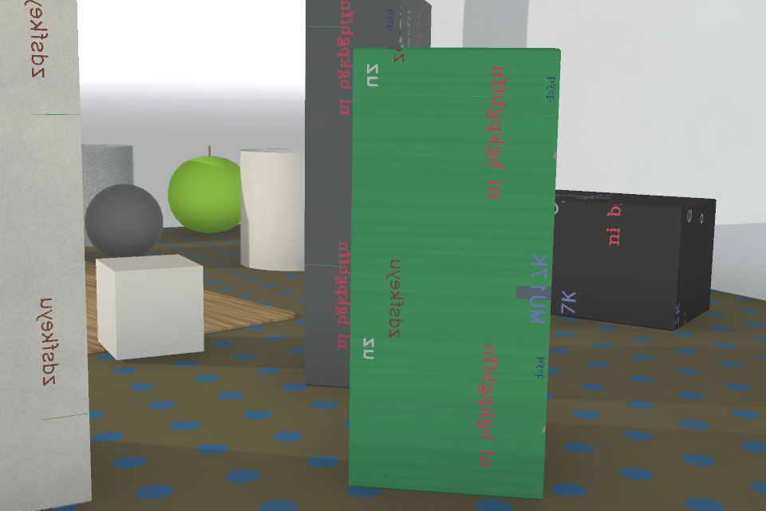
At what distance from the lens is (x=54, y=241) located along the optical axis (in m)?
0.29

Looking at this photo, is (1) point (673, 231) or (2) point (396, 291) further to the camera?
(1) point (673, 231)

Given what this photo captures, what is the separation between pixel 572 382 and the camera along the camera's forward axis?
17.65 inches

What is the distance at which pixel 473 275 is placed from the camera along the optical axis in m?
0.30

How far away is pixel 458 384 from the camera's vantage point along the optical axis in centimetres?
30.9

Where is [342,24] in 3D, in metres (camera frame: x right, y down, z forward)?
(-0.017, -0.097, 0.411)

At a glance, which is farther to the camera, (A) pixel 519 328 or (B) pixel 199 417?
(B) pixel 199 417

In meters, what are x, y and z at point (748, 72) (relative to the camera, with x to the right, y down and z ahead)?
(0.246, -0.123, 0.659)

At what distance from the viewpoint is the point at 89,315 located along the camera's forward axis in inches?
22.43

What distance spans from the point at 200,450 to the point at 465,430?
0.333ft

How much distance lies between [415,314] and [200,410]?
0.432ft

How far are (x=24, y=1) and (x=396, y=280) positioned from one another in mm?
136

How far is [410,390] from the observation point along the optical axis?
1.022ft

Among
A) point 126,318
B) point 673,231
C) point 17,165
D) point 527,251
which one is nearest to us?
point 17,165

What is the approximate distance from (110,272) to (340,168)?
133 mm

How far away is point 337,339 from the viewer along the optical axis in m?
0.43

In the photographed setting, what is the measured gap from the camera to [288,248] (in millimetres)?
745
